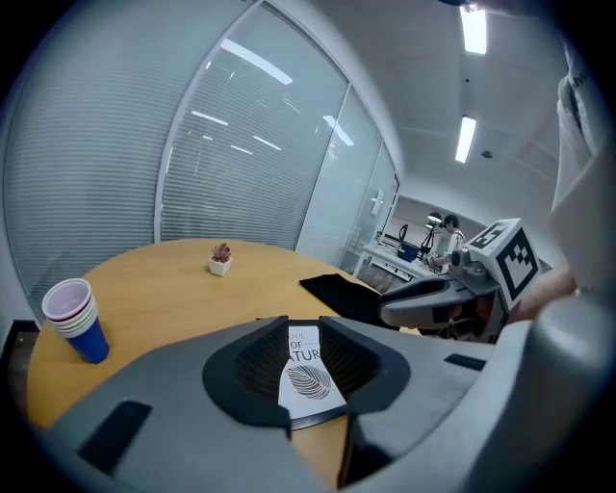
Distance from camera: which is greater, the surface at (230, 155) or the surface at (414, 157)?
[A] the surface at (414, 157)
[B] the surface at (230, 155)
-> A
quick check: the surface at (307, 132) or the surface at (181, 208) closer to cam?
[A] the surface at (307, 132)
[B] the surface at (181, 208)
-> B
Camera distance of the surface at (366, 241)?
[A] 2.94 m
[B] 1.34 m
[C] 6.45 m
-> A
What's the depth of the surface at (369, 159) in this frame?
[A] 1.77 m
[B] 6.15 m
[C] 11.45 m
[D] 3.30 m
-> A
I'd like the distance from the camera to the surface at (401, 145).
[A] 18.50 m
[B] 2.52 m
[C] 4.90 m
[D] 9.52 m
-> B
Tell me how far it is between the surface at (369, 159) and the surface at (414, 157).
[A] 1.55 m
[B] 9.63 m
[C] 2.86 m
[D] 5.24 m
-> C
